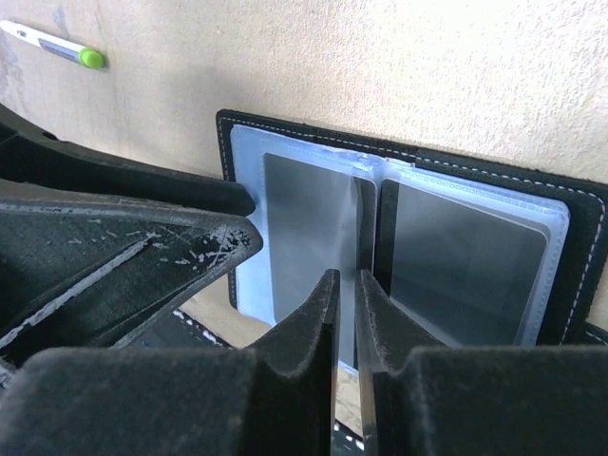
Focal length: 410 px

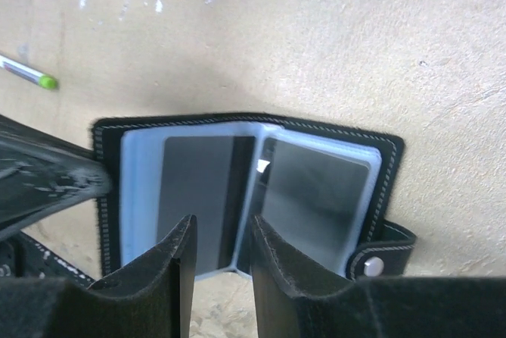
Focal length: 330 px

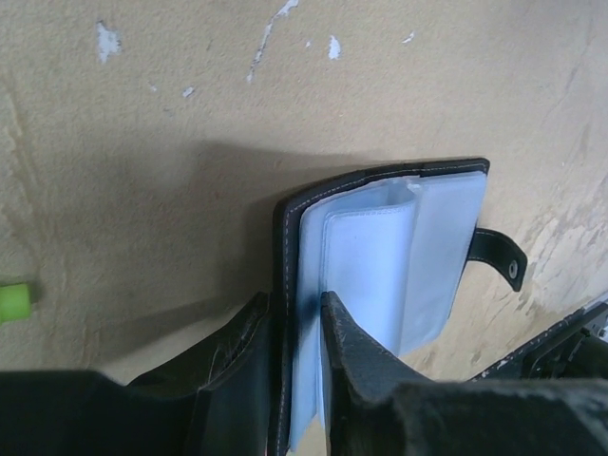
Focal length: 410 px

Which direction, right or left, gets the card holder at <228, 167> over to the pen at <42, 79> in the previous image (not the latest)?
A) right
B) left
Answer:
B
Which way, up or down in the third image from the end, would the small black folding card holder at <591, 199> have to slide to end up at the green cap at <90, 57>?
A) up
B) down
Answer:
A
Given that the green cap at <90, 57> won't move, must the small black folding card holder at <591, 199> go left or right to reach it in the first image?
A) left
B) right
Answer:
A
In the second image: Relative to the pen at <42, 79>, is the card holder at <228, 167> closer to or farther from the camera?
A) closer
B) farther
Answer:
A
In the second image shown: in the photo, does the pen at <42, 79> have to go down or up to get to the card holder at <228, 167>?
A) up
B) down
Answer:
B
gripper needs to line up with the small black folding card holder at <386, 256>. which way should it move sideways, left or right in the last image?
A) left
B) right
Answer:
B
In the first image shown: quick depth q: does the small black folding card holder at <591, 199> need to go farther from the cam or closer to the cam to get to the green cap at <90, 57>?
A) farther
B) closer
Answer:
A
